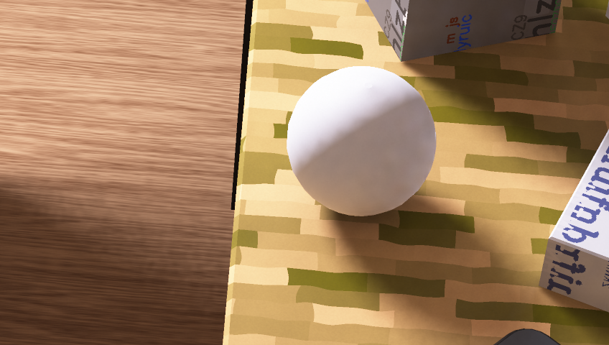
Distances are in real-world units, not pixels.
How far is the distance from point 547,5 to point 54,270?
34.15 inches

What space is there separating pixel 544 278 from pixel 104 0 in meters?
1.181

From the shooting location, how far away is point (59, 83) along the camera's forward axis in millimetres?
1918

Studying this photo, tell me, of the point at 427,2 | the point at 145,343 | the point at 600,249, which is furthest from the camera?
the point at 145,343

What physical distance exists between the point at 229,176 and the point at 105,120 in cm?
11.8

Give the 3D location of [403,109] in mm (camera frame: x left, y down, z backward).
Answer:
(-37, -23, -855)

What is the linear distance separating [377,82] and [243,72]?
0.871 m

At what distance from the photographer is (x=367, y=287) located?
86.1 centimetres

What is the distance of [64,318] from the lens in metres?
1.731

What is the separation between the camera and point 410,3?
3.059 ft

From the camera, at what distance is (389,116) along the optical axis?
851mm

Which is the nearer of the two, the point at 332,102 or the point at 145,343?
the point at 332,102

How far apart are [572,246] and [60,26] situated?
3.850 feet

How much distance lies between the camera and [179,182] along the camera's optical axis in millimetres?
1844

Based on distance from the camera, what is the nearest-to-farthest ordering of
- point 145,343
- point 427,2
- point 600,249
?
point 600,249
point 427,2
point 145,343

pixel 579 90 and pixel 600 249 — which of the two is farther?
pixel 579 90

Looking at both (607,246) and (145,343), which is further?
(145,343)

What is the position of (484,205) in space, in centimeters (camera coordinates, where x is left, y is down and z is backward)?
(-7.0, 1.3, -89.7)

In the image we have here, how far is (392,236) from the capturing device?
2.891 ft

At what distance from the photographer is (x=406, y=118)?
854 mm

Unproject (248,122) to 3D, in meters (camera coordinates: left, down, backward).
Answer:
(0.022, -0.020, -0.921)

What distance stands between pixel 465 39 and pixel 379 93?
0.113 metres

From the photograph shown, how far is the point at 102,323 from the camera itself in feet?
5.675
